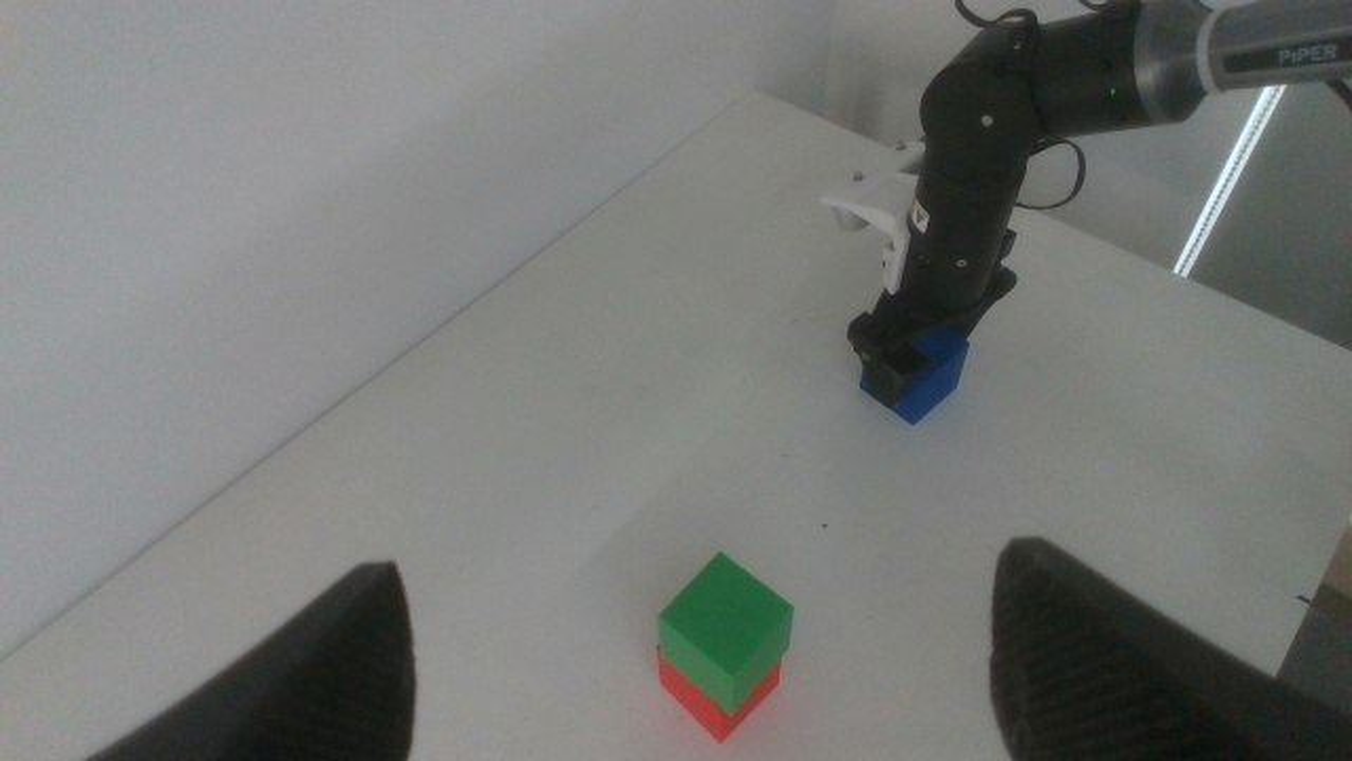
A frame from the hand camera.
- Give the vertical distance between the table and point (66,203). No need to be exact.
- 10 inches
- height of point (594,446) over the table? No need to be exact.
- 0 inches
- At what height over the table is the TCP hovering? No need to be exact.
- 17 inches
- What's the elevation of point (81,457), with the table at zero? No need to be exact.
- 4 inches
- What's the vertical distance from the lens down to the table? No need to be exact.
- 22 inches
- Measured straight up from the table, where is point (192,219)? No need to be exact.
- 8 inches
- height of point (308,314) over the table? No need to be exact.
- 4 inches
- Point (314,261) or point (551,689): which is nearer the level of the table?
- point (551,689)
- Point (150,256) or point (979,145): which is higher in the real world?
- point (979,145)
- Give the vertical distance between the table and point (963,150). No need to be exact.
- 10 inches
